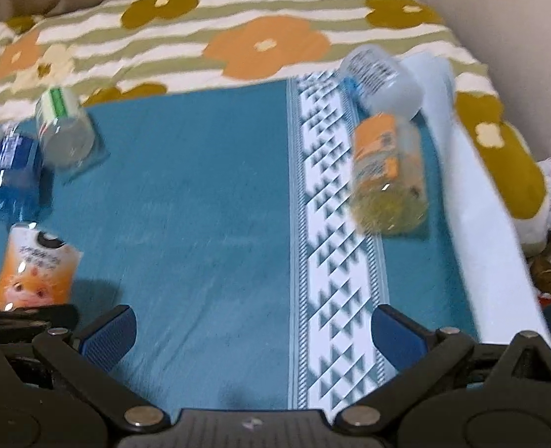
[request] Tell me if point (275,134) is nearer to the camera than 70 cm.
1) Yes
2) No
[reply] 1
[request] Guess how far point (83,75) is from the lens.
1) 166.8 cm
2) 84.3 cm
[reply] 2
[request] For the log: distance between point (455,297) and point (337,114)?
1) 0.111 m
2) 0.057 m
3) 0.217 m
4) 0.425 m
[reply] 3
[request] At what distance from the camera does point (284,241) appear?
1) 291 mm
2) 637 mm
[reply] 1
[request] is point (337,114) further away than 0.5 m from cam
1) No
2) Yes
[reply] 1
